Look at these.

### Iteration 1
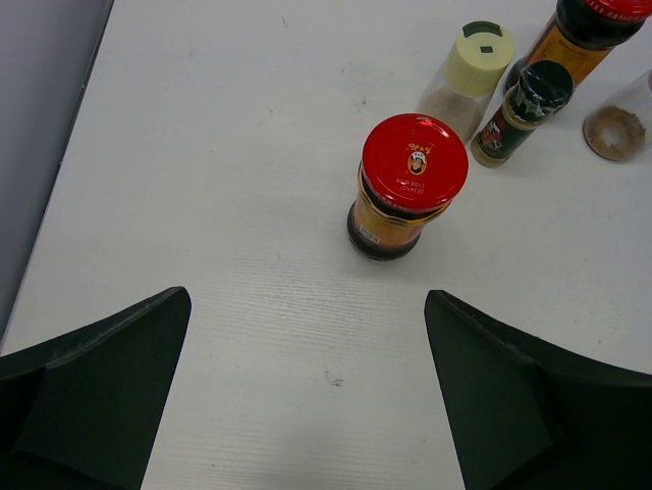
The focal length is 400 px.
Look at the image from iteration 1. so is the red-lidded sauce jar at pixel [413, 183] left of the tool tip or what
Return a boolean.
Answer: False

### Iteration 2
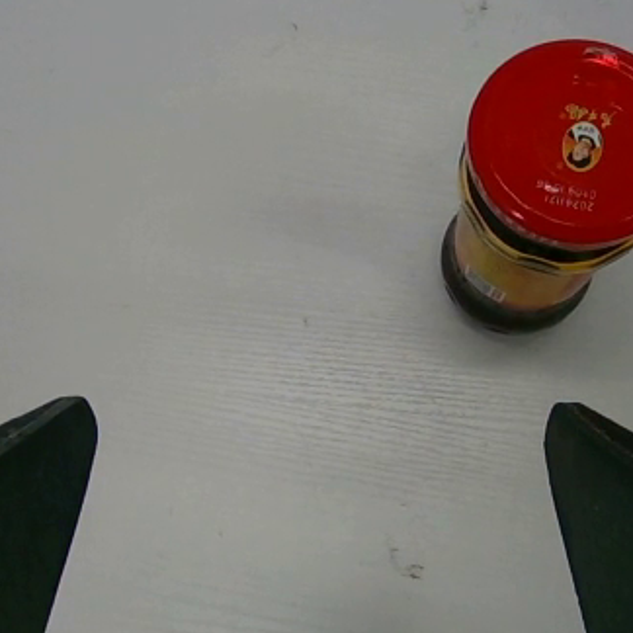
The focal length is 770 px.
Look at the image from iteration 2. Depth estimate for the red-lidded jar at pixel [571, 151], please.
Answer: Roughly 21.6 cm.
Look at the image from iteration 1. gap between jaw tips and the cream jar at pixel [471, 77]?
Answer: Roughly 24.7 cm.
